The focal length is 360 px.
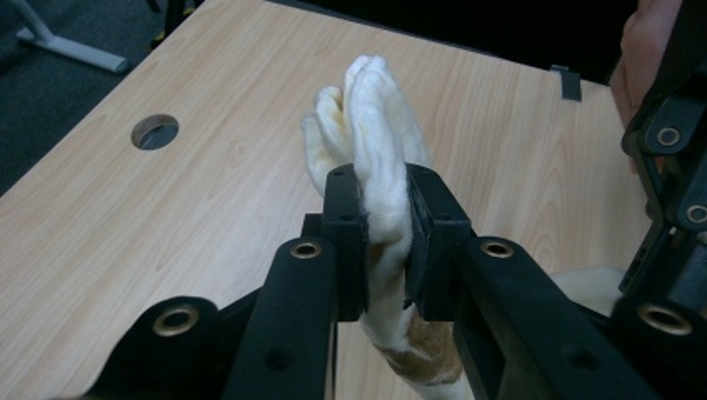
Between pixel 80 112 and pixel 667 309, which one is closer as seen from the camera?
pixel 667 309

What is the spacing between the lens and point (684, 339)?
0.179 feet

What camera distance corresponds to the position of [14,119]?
1259 mm

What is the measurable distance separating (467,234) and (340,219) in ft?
0.095

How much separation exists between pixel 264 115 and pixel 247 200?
4.20 inches

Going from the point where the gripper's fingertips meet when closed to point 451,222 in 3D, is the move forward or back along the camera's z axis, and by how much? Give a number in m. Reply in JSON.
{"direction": "back", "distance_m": 0.030}

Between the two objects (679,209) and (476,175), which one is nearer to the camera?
(679,209)

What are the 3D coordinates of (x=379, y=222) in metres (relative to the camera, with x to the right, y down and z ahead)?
(0.007, 0.006, 0.096)

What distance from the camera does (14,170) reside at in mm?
1148

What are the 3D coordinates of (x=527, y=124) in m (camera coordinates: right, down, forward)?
(0.186, -0.081, 0.385)

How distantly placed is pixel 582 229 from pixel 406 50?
0.282 metres

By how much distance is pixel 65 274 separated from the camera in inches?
11.98

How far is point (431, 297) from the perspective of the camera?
0.087 metres

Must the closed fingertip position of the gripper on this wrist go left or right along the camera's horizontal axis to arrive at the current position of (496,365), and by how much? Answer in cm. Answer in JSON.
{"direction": "right", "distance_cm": 1.7}

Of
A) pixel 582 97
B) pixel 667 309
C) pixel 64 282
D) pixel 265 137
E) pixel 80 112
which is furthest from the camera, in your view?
pixel 80 112

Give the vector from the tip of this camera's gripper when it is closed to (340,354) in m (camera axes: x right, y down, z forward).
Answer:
(-0.019, 0.114, 0.160)

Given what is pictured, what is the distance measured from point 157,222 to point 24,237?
0.117m

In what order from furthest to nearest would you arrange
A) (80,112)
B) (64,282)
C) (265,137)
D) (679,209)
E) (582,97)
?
(80,112) → (582,97) → (265,137) → (64,282) → (679,209)

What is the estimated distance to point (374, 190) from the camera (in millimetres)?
99

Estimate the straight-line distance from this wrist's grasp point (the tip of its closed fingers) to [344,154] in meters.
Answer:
0.027

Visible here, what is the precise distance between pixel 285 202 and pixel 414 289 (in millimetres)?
259

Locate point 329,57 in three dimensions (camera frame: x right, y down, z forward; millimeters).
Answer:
(-30, -174, 440)

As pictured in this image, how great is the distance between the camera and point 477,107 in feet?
1.304

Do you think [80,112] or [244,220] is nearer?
[244,220]

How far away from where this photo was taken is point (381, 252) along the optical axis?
0.317ft

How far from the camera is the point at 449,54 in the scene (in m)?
0.443

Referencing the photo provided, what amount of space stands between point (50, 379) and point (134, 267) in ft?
0.303
